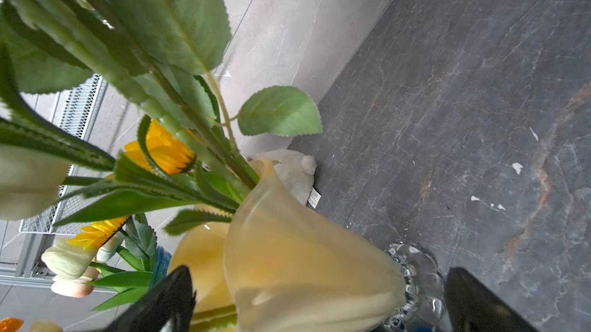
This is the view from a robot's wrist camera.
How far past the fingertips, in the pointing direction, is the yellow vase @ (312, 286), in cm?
Close to 4.0cm.
